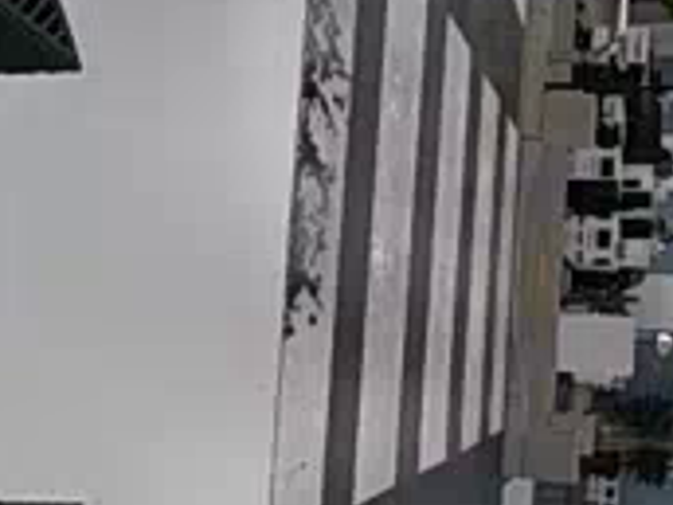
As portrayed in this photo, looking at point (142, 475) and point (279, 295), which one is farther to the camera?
point (279, 295)

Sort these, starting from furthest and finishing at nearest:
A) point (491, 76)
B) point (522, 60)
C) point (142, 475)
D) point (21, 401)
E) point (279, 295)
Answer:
1. point (522, 60)
2. point (491, 76)
3. point (279, 295)
4. point (142, 475)
5. point (21, 401)

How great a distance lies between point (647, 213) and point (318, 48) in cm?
747.7

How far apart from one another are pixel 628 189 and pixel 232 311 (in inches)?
374.31

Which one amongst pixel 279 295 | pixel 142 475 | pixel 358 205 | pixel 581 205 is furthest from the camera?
pixel 581 205

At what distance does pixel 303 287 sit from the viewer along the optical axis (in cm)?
260.3

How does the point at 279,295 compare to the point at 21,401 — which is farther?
the point at 279,295

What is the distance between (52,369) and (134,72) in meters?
0.159

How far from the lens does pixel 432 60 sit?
3908 mm

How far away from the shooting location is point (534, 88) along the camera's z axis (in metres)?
6.452

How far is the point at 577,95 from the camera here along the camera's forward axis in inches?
261.19

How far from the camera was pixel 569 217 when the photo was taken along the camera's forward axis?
9.007 meters

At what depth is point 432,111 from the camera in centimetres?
394.2

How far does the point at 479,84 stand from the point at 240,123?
4.577 meters

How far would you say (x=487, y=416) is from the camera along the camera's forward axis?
5.677m

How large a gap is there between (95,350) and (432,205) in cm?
363.9

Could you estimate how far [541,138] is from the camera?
6605 mm

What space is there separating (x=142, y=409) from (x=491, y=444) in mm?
5639

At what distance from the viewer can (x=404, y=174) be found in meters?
3.564

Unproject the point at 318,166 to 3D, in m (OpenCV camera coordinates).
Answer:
(-0.050, -0.268, 2.683)

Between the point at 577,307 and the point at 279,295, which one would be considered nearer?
the point at 279,295

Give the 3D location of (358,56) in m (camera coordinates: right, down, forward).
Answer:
(0.080, -0.680, 2.988)

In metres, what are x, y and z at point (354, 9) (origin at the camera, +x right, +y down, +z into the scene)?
(0.066, -0.830, 2.942)
